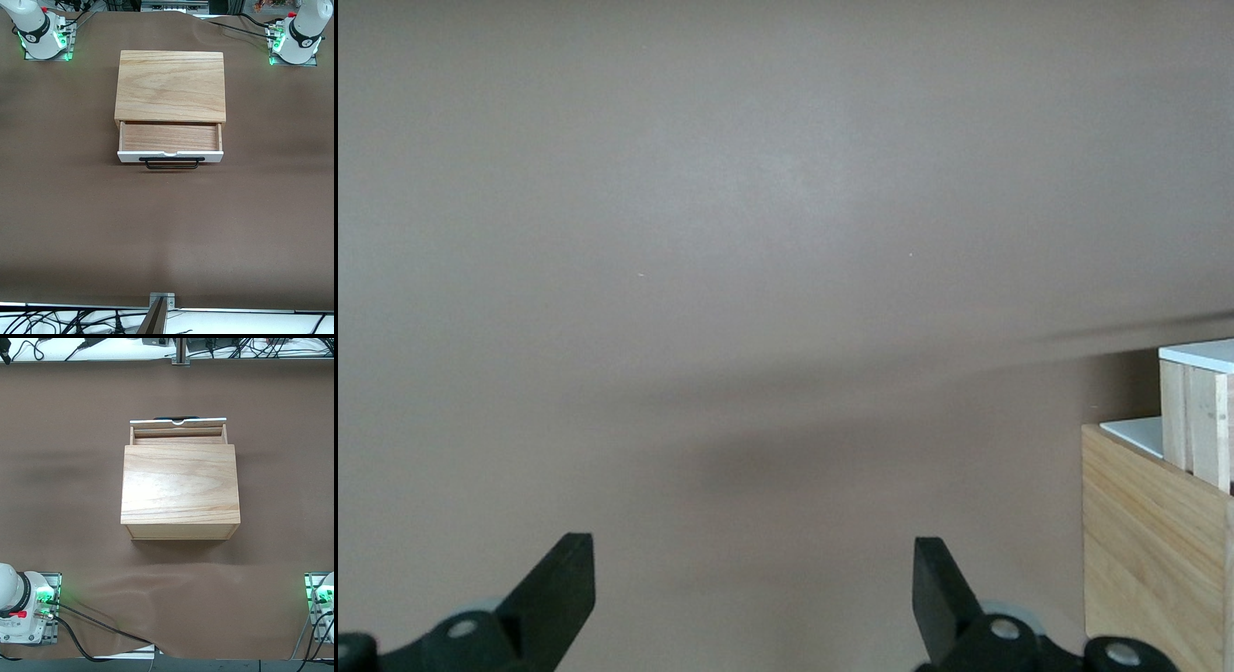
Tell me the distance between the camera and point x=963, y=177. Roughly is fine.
About 547 mm.

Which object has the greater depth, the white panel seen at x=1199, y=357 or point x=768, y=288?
Point x=768, y=288.

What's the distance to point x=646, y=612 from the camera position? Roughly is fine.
About 609 mm.

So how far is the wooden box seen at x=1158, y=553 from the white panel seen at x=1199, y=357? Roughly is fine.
About 184 mm.

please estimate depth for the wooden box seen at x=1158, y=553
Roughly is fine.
About 484 mm.

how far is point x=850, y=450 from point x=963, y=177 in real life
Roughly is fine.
About 309 mm.

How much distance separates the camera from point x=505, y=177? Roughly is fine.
About 537 mm.

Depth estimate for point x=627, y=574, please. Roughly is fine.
About 601 mm.

